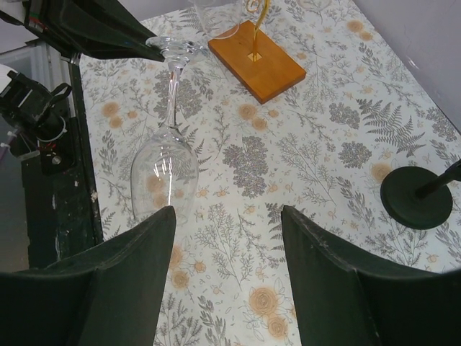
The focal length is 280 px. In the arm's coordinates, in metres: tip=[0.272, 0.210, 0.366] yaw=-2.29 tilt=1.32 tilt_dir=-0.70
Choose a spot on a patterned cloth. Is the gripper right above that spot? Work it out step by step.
Patterned cloth: pixel (315, 151)
Going straight down, the gripper lands at: (242, 280)
Offset right in the image ≈ 0.145 m
Offset up in the image ≈ 0.236 m
Image right, in the arm's axes = (cos(yaw), sin(yaw)) = (cos(-2.29), sin(-2.29)) = (-0.659, -0.752)
Image up, in the arm's axes = (-sin(yaw), cos(yaw)) = (0.752, -0.659)
Move = offset right × image right + offset up × image up = 0.145 × (-0.659, -0.752) + 0.236 × (0.752, -0.659) = (0.082, -0.265) m
New position = tip + move = (0.272, 0.210) + (0.082, -0.265) = (0.354, -0.055) m
Length of the move = √(0.082² + (-0.265)²) = 0.277 m
Lined up (within 0.02 m)? 0.277 ≥ 0.02, so no
